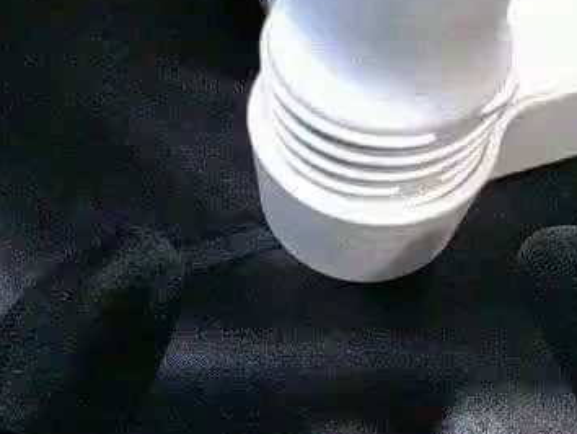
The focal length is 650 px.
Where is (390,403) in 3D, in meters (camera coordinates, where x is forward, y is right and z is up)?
(0.149, 0.024, -0.043)

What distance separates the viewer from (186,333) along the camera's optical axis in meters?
0.158

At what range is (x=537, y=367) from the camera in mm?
152

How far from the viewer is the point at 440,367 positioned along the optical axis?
0.153m

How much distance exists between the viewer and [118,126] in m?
0.187

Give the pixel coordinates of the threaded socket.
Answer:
[375, 181]

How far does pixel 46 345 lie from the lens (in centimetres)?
7.2

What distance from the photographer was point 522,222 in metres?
0.171

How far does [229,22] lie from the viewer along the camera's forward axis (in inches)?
8.17

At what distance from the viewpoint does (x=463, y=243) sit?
169mm
